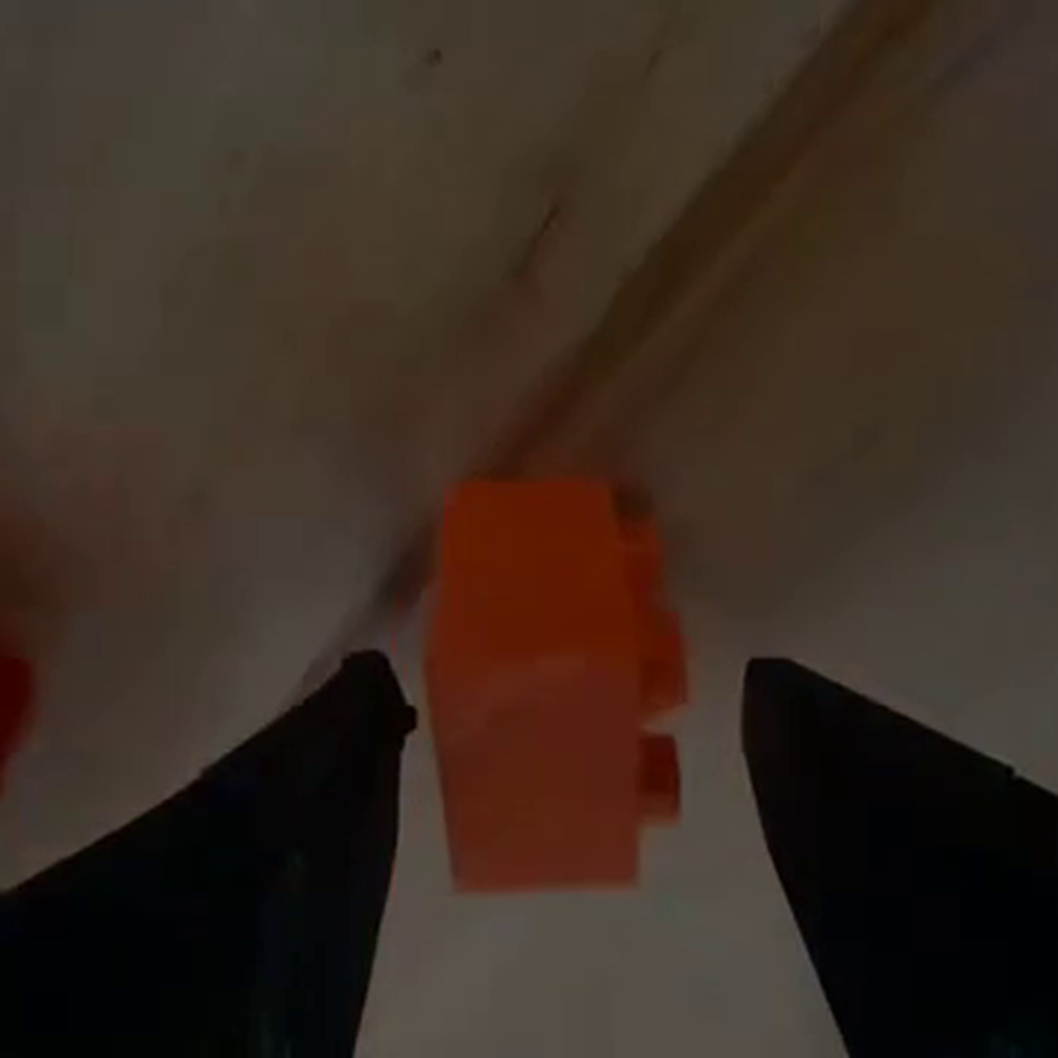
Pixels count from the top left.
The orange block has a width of 1 in.
